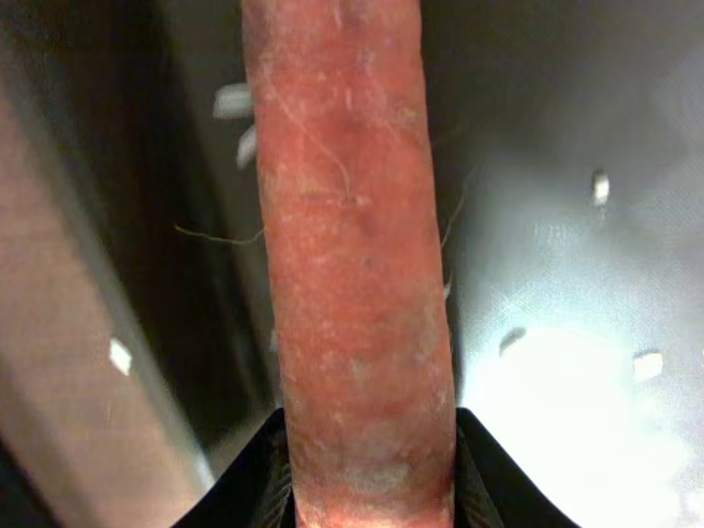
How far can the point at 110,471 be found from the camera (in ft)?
0.396

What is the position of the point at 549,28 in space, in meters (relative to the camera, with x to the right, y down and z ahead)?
(0.026, -0.031, 0.062)

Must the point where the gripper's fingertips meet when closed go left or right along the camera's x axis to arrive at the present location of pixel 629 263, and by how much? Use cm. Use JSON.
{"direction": "right", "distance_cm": 4.3}

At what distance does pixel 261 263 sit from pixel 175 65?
0.110ft

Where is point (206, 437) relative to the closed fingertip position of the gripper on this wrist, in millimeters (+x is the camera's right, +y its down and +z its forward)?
(-37, 6, 15)

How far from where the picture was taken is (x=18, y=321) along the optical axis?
0.322 ft

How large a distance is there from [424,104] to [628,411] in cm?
7.7

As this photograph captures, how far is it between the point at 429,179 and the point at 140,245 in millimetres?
53

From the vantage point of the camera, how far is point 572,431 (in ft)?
0.324

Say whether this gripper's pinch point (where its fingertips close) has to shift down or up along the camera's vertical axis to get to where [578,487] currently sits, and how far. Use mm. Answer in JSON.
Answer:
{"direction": "down", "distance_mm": 18}

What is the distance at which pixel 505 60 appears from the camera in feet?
0.211

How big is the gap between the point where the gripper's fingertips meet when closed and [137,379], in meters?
0.051

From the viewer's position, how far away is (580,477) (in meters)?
0.106

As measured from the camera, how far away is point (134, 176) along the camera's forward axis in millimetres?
78

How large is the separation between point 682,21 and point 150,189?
81mm

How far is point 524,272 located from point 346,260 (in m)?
0.036

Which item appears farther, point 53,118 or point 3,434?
point 3,434

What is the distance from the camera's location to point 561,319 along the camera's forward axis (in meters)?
0.085

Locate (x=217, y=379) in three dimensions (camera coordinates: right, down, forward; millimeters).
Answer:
(-28, 24, 100)

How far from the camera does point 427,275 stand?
0.066m

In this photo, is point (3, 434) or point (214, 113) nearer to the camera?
point (214, 113)

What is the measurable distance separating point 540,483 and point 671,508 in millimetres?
34

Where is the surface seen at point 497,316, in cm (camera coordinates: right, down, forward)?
(2.7, 0.9, 8.5)

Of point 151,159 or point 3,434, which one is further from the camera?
point 3,434

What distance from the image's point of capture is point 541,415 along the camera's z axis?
97 mm
